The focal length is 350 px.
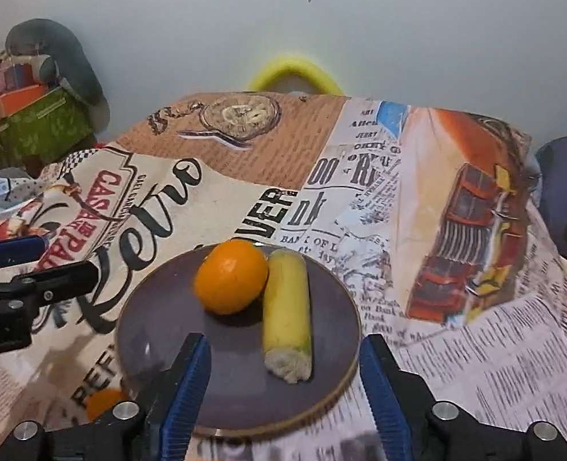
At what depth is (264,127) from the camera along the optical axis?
53.5 cm

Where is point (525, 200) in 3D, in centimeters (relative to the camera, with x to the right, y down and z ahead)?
(33.0, -4.8, 40.1)

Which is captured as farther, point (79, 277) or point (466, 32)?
point (466, 32)

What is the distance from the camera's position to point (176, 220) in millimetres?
406

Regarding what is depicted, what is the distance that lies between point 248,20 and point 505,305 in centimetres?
124.7

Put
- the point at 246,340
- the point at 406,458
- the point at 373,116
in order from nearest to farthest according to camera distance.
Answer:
the point at 406,458
the point at 246,340
the point at 373,116

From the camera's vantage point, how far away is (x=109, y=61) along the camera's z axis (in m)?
1.31

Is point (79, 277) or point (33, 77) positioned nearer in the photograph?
point (79, 277)

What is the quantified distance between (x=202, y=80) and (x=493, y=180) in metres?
1.22

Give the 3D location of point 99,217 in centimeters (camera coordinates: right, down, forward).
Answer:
(-24.4, -2.1, 42.3)

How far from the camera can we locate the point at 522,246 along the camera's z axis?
1.054 feet

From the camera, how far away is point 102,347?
264 mm

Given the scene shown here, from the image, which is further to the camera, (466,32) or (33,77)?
(33,77)

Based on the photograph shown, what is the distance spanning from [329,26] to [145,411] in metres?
1.29

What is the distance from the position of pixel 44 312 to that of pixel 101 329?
0.278ft

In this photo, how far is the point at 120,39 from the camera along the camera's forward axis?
1.24 meters

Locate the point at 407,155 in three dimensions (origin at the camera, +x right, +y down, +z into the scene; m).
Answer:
(0.161, -0.100, 0.436)

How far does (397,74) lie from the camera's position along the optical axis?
1.14 m

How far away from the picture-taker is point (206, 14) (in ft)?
3.72

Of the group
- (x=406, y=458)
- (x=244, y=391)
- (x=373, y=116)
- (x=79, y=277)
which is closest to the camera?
(x=406, y=458)

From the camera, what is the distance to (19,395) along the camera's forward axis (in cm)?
22.4

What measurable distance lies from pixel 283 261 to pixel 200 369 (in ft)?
0.66

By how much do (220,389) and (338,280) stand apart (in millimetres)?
138
